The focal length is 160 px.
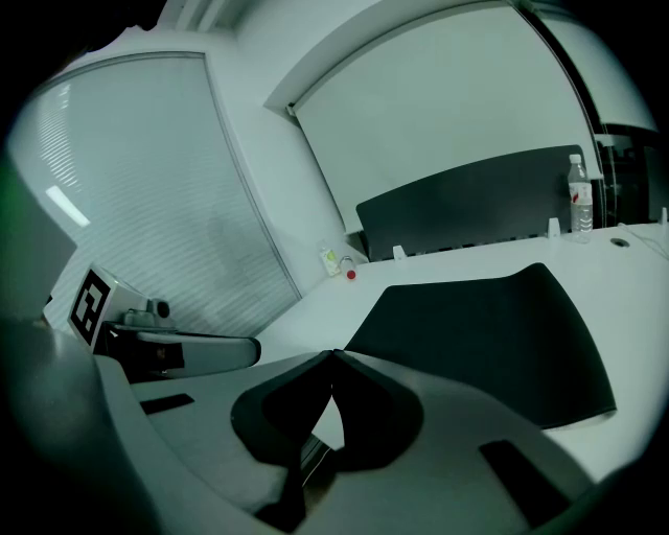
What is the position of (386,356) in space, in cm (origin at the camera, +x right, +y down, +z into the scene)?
(8.4, 14.1, 23.4)

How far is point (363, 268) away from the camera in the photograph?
671mm

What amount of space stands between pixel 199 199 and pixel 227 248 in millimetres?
212

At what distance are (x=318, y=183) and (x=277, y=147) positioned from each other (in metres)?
0.282

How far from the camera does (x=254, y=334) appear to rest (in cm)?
52.6

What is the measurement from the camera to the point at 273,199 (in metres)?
0.609

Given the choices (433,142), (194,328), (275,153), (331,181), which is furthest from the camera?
(331,181)

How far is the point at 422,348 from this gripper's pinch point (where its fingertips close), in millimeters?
195

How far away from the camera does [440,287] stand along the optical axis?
1.068 feet

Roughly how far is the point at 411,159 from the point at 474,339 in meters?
0.658

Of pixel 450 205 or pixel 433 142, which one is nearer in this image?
pixel 450 205

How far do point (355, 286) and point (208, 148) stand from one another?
808 millimetres

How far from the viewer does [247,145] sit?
1.739 ft

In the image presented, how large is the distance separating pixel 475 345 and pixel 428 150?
0.666 meters

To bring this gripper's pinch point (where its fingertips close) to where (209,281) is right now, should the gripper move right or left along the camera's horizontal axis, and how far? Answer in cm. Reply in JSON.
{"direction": "left", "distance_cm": 41.1}

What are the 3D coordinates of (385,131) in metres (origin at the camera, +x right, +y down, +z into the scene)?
(0.210, -0.583, 0.516)

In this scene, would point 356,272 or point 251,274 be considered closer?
point 251,274

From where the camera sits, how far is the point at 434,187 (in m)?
0.398

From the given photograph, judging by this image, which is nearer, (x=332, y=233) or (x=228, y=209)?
(x=228, y=209)

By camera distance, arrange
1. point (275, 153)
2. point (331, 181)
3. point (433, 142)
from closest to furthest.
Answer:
point (433, 142), point (275, 153), point (331, 181)

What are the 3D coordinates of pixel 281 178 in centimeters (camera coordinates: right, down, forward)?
(-24.4, -42.6, 64.6)

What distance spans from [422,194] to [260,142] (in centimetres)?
73.0

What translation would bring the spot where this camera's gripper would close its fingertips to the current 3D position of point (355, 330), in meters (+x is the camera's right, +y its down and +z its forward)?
(0.053, 0.079, 0.225)

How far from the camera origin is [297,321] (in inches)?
18.96

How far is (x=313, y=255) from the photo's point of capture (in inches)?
28.85

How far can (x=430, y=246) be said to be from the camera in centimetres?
49.3

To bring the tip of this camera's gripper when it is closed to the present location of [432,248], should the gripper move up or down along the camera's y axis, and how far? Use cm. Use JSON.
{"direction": "up", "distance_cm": 13.1}
